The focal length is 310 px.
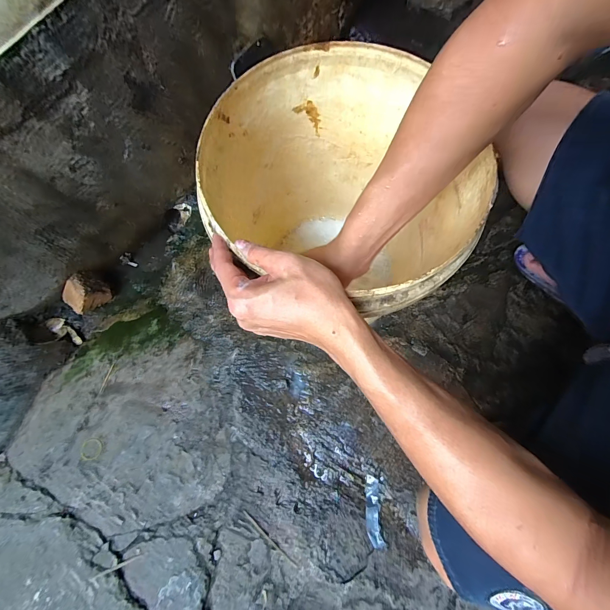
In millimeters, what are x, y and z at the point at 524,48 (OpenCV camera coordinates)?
(146, -170, 208)

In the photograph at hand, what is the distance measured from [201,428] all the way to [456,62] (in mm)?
628

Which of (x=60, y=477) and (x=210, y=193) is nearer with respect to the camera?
(x=210, y=193)

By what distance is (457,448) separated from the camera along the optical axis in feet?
0.731

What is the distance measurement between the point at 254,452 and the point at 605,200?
65.0 cm

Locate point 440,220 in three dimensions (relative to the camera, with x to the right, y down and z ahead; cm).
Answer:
(18.5, -11.5, 42.8)

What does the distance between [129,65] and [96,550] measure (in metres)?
0.807

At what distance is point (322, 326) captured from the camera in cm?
24.6

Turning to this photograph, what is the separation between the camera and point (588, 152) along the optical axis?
1.294 feet

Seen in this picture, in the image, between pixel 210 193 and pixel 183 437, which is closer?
pixel 210 193

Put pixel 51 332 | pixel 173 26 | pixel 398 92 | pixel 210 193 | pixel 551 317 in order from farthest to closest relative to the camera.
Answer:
pixel 51 332, pixel 551 317, pixel 173 26, pixel 398 92, pixel 210 193

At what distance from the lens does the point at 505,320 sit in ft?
2.099

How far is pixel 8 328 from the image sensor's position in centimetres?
65.1

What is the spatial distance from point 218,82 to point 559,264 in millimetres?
694

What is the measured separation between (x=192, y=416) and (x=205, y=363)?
0.101 meters

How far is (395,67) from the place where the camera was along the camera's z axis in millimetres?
364

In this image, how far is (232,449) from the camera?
1.912ft

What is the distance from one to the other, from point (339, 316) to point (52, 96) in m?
0.550

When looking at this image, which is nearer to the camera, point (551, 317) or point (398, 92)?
point (398, 92)

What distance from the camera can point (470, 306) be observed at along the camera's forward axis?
25.57 inches

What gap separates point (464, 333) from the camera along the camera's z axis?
63.4 cm

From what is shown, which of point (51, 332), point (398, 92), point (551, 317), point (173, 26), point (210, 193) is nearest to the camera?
point (210, 193)

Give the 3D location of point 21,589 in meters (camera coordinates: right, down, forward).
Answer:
(-0.460, 0.461, 0.508)
